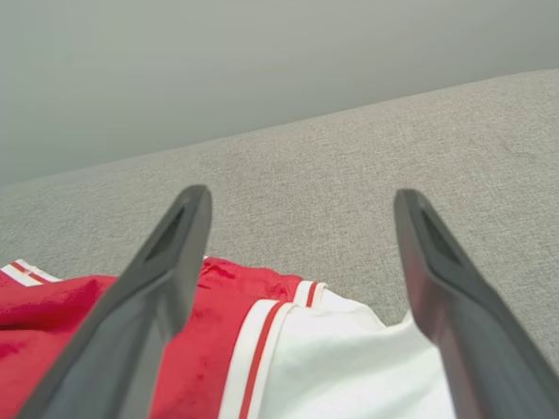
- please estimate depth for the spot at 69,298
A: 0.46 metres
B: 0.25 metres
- B
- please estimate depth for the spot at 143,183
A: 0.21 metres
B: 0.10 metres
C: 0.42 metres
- C
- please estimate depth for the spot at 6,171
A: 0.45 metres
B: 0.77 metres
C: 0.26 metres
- B
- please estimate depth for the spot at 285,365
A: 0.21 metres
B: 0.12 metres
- A
